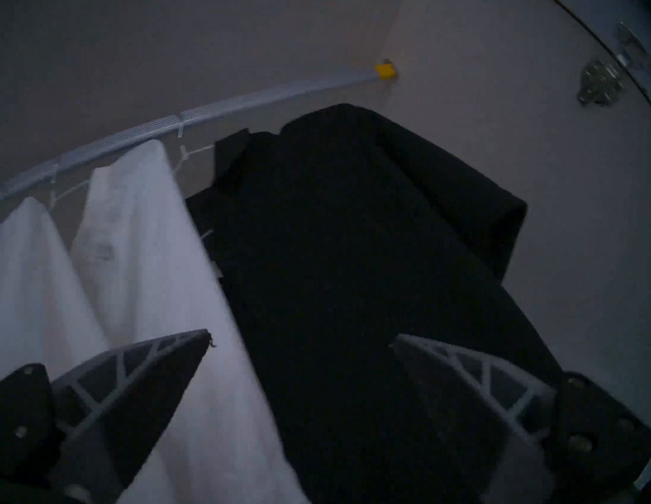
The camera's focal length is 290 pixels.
I'm trying to tell which is farther from the camera, the point at (476, 473) or the point at (156, 133). Answer: It would be the point at (156, 133).
Pick the farther one: the point at (537, 306) or the point at (82, 180). Answer: The more distant is the point at (537, 306).
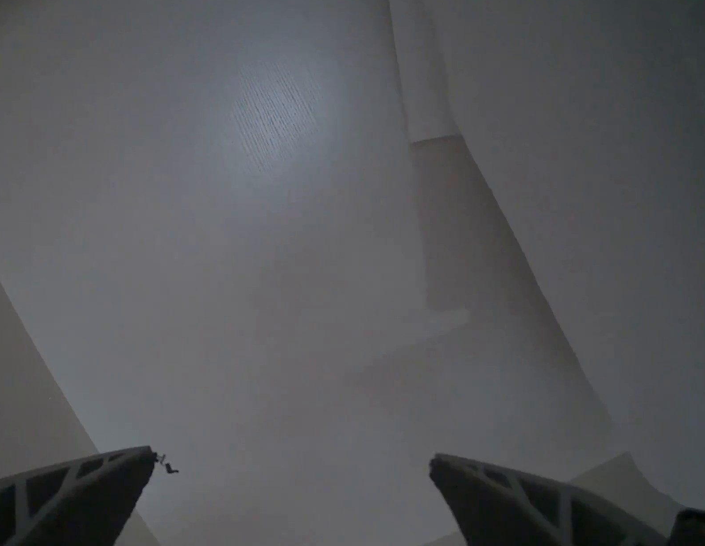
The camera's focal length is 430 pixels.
I'm trying to tell which is farther from the camera, the back panel seen at (219, 205) or the point at (74, 492). Answer: It would be the back panel seen at (219, 205).
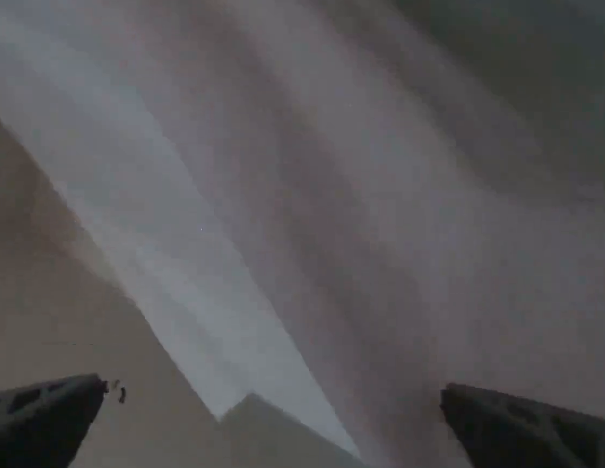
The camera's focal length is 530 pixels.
I'm trying to tell which is farther from the camera, the point at (524, 453) or the point at (59, 211). Answer: It would be the point at (59, 211).
